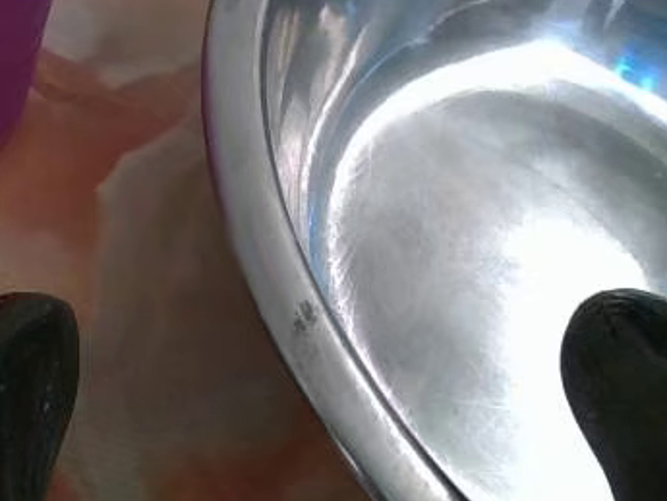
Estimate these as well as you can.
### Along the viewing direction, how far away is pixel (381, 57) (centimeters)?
15.9 cm.

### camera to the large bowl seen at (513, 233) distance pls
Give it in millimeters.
163 mm.

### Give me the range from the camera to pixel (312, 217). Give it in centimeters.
14.3 cm.

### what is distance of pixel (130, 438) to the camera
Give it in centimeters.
11.9 cm.

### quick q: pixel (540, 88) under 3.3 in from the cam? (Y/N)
N.

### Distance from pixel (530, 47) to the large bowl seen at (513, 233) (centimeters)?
4.9 cm.

